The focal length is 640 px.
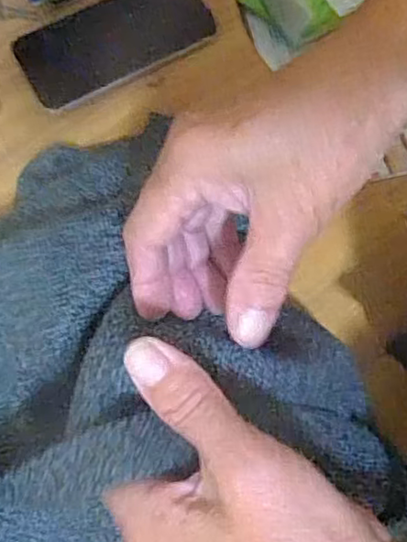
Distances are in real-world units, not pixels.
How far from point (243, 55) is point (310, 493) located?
0.396m

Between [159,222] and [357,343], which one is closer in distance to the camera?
[159,222]

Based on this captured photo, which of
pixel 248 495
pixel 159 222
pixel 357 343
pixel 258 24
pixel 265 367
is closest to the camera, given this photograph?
pixel 248 495

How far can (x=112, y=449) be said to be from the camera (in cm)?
23.9

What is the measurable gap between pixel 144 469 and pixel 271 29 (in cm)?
49.9

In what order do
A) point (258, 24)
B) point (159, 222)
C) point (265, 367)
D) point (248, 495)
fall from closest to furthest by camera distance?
point (248, 495) < point (159, 222) < point (265, 367) < point (258, 24)

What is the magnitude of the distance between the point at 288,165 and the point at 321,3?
0.395 m

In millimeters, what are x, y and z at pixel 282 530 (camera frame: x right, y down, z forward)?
(25, 82, 208)

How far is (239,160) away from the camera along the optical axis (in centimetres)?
23.9

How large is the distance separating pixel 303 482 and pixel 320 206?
0.099 metres

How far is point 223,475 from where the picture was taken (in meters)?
0.215

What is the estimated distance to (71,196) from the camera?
376 millimetres

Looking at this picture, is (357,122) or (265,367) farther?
(265,367)

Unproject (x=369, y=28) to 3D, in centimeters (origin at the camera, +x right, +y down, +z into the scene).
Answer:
(6.4, -9.4, 24.7)

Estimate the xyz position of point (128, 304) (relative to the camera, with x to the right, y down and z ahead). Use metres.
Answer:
(-0.035, 0.015, 0.296)

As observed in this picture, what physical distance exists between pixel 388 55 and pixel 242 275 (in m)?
0.099

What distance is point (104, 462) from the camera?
237 millimetres

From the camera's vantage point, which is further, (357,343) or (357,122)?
(357,343)

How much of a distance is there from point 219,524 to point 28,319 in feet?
0.471

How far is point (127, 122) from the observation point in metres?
0.508

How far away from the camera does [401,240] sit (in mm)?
483

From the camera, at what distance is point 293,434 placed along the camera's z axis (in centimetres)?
29.6

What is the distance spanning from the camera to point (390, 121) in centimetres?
23.7
